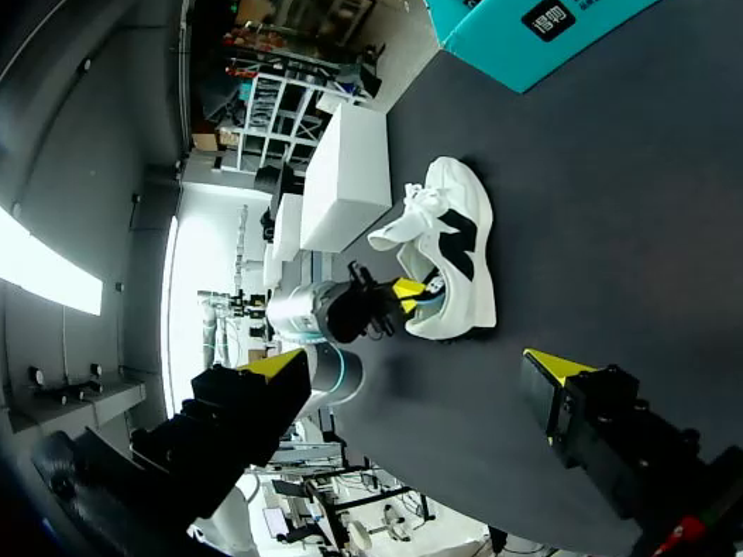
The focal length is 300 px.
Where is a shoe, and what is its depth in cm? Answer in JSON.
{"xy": [443, 227], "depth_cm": 40.2}
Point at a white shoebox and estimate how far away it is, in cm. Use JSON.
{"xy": [346, 185], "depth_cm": 64.5}
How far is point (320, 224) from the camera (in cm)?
74.7
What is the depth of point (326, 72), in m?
2.98
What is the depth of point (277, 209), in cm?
359.9
